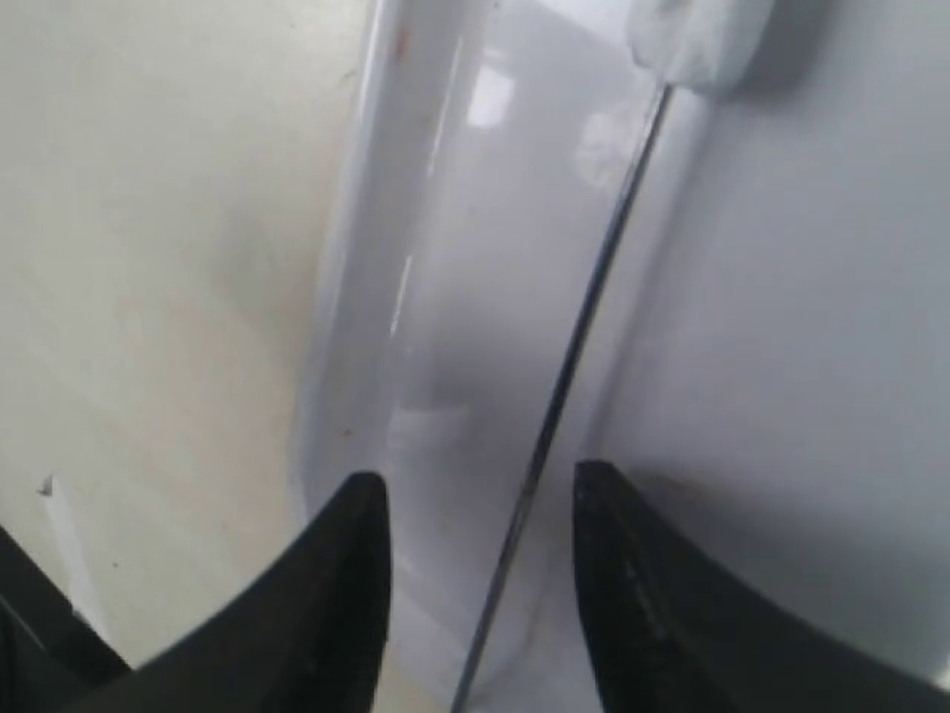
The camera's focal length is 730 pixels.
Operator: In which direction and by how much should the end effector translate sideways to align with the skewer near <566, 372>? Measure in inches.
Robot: From here, 0.6 inches right.
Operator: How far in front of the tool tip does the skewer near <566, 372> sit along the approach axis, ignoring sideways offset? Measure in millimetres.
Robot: The skewer near <566, 372>: 20 millimetres.
